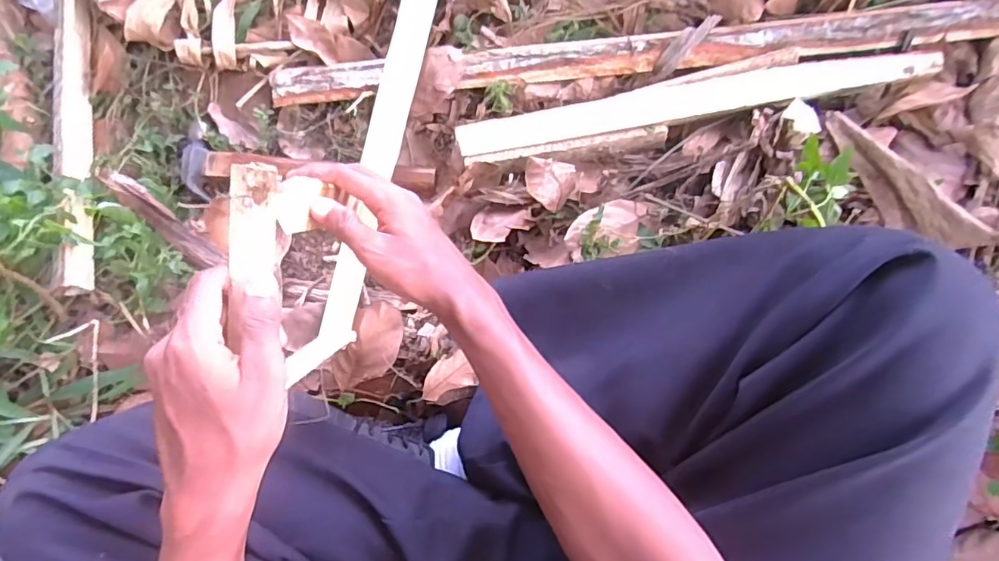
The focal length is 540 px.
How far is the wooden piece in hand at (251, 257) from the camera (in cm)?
32.2
